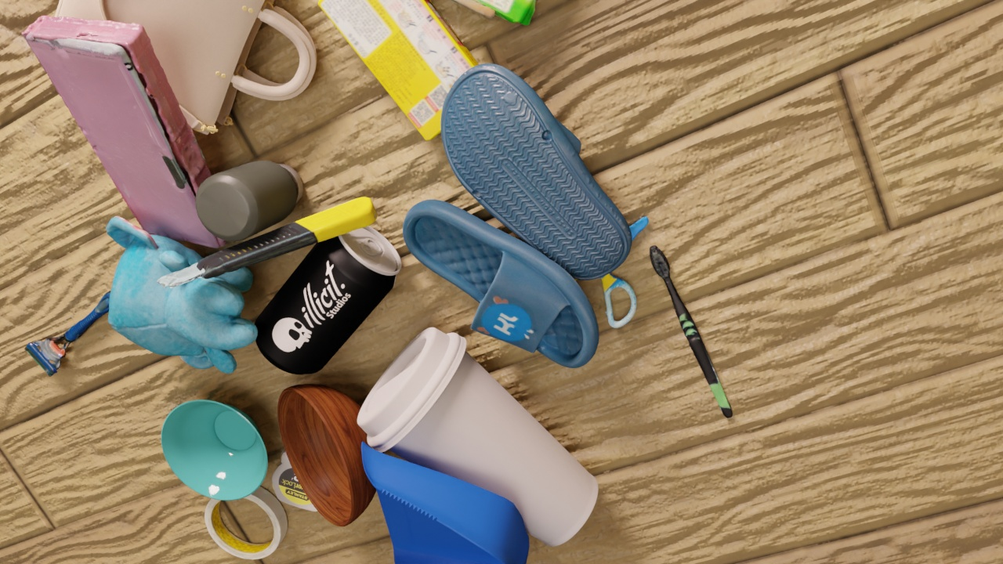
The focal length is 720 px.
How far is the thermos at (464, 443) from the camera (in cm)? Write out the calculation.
Opposite edges: (389, 365), (567, 541)
Actual size across the line of sight ≈ 23.9 cm
Size in the image = √((567 − 389)² + (541 − 365)²) = 250 px
Depth = focal length × actual size / size in the image = 720 × 23.9 / 250 = 68.8 cm
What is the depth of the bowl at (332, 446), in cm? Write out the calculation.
Opposite edges: (313, 384), (341, 526)
Actual size across the line of sight ≈ 14.7 cm
Size in the image = √((341 − 313)² + (526 − 384)²) = 145 px
Depth = focal length × actual size / size in the image = 720 × 14.7 / 145 = 73.0 cm
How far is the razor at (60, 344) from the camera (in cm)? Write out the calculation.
Opposite edges: (25, 349), (109, 294)
Actual size across the line of sight ≈ 11.0 cm
Size in the image = √((109 − 25)² + (349 − 294)²) = 100 px
Depth = focal length × actual size / size in the image = 720 × 11.0 / 100 = 79.2 cm
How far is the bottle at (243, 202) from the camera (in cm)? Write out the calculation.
Opposite edges: (201, 221), (297, 173)
Actual size across the line of sight ≈ 9.7 cm
Size in the image = √((297 − 201)² + (221 − 173)²) = 107 px
Depth = focal length × actual size / size in the image = 720 × 9.7 / 107 = 65.3 cm
